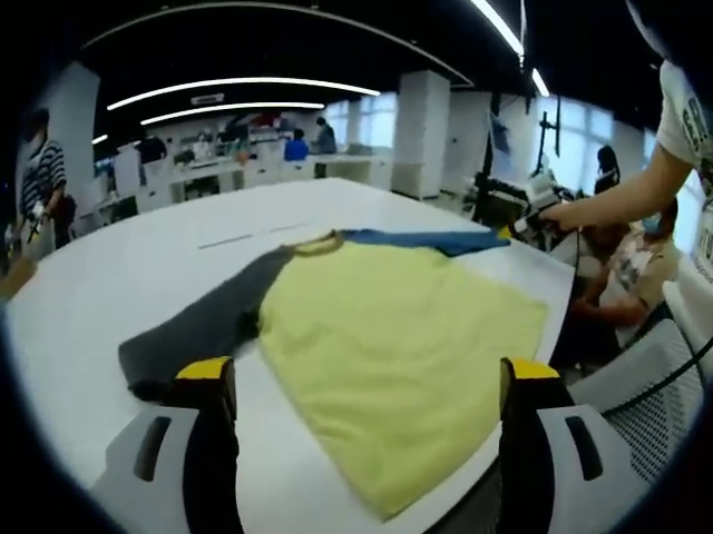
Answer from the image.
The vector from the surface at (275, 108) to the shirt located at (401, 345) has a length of 6124 millimeters.
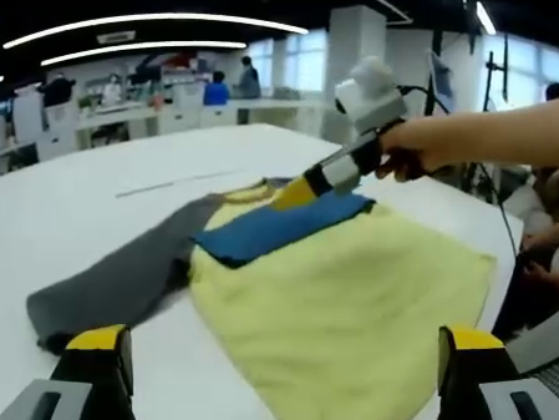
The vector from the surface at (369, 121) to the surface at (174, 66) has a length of 5867 millimeters.
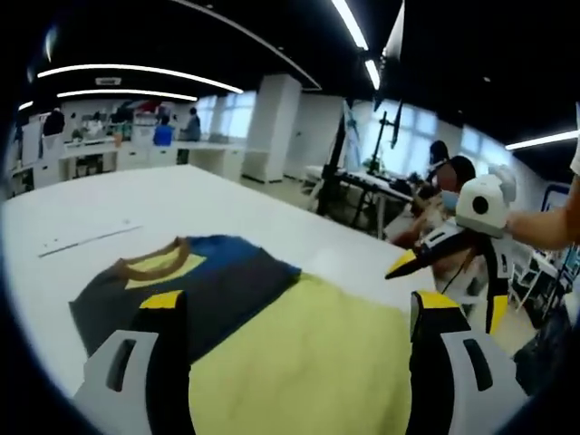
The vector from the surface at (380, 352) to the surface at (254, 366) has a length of 149 millimeters.
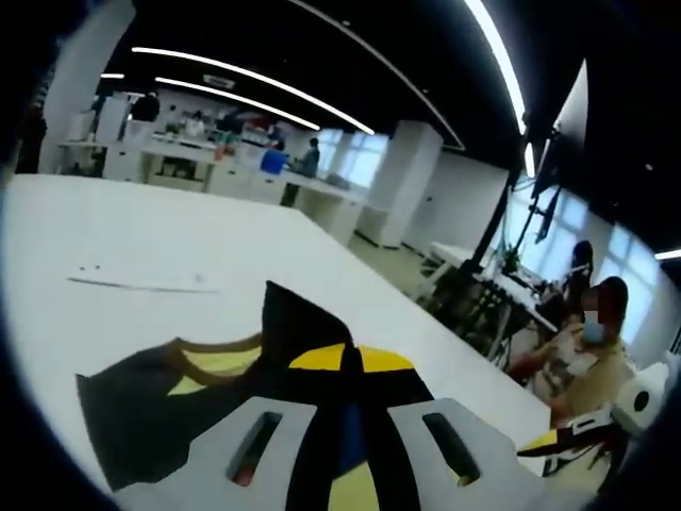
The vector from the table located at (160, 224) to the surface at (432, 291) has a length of 2193 millimeters.
